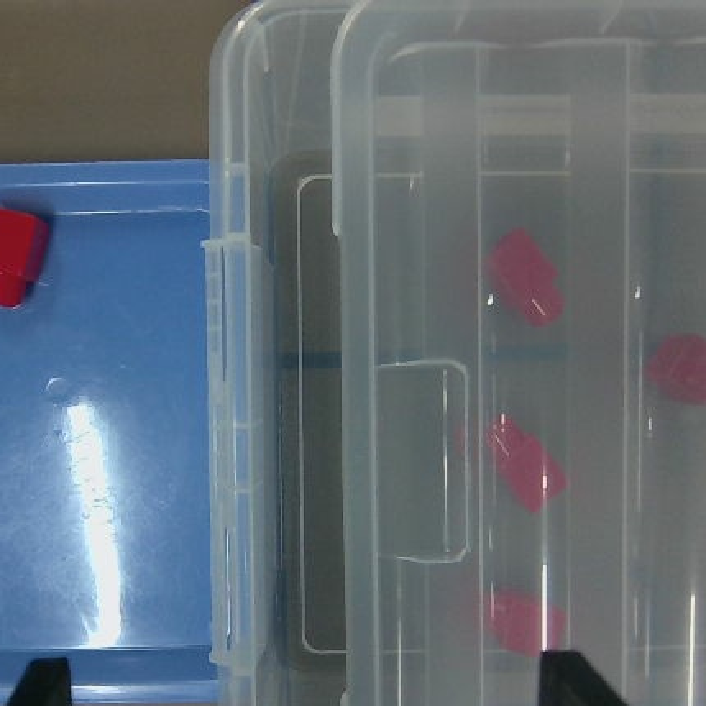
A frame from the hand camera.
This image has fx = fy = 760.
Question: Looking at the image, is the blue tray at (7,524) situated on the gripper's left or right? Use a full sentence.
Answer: To line up with the blue tray at (7,524), the gripper must shift left.

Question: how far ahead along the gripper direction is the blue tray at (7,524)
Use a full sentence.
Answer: The axial distance from the jaws to the blue tray at (7,524) is 332 millimeters.

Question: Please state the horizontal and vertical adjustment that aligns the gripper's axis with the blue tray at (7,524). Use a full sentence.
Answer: Aligning the claw with the blue tray at (7,524) in the end effector's frame takes 168 millimeters left and 64 millimeters down.

